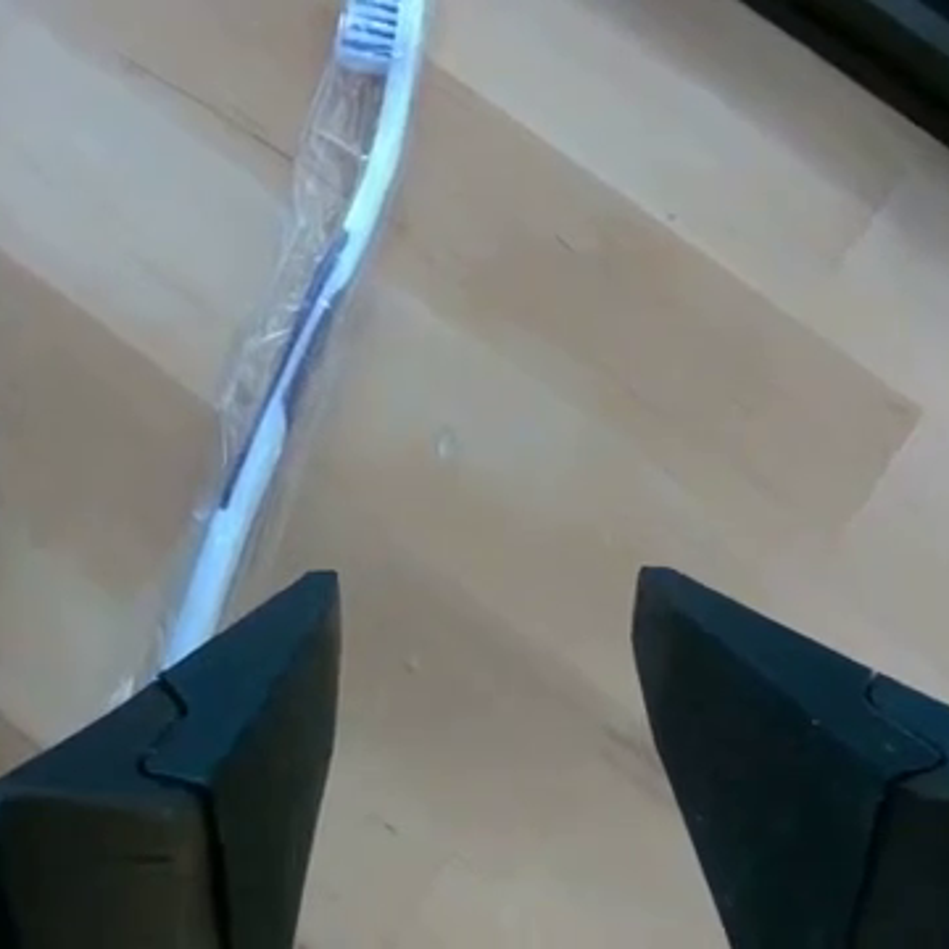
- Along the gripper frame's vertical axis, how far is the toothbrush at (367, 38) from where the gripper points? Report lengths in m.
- Move the gripper 0.076m up.
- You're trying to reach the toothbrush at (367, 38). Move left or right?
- Pretty sure it's left.
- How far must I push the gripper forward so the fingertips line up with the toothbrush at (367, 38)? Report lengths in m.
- I'd say 0.100m.
